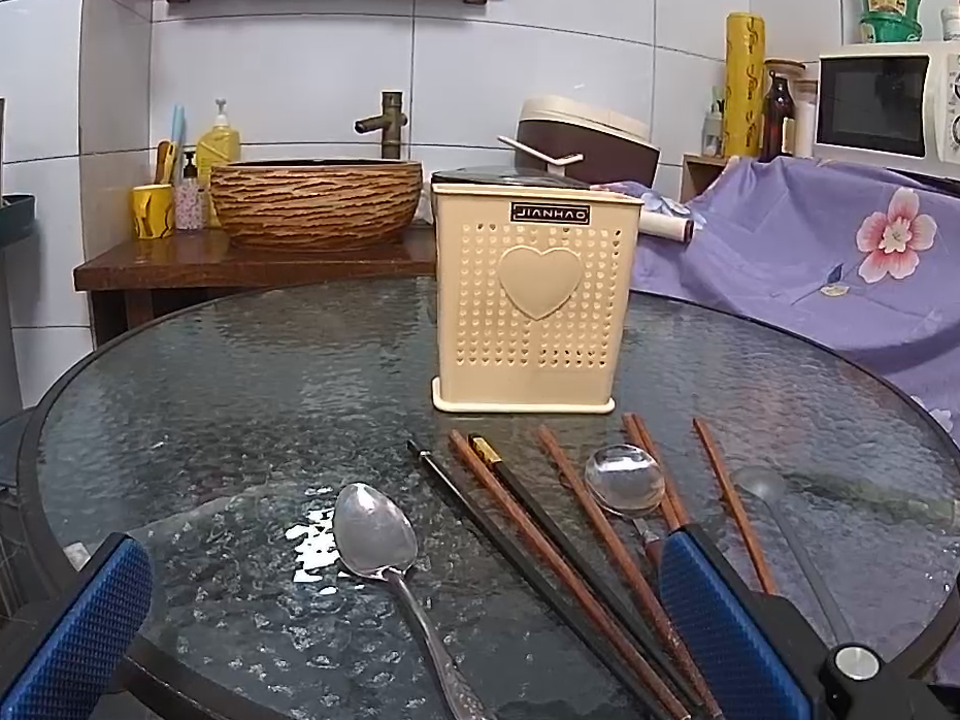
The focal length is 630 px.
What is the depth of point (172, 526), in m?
0.30
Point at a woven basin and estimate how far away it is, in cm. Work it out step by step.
Location: (313, 204)
Endpoints: (315, 161), (315, 247)
Apparent size = 247 − 161 = 86 px
True size ≈ 13.9 cm
Distance from the camera = focal length × true size / apparent size = 630 × 13.9 / 86 = 101.8 cm
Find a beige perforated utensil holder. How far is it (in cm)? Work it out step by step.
Location: (531, 265)
Endpoints: (439, 296), (627, 299)
Apparent size = √((627 − 439)² + (299 − 296)²) = 188 px
True size ≈ 13.2 cm
Distance from the camera = focal length × true size / apparent size = 630 × 13.2 / 188 = 44.2 cm
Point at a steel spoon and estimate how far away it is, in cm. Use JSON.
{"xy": [376, 540], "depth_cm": 27.9}
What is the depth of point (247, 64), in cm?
127.3
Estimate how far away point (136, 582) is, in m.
0.10
